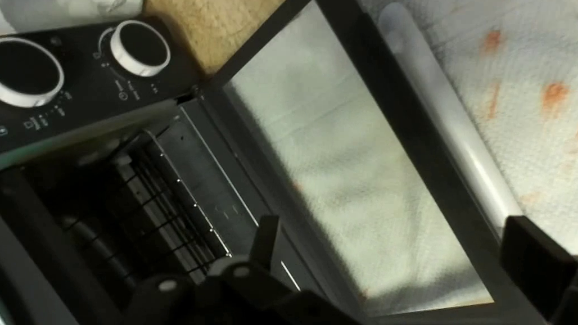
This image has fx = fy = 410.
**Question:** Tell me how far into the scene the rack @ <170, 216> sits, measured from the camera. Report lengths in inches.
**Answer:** 17.5

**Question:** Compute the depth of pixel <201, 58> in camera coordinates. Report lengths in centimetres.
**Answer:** 40.6

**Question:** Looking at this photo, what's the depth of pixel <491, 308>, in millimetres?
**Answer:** 285

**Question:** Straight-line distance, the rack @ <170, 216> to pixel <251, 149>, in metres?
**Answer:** 0.128

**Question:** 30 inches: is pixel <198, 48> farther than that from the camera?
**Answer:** No

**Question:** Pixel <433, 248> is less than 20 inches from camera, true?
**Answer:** Yes

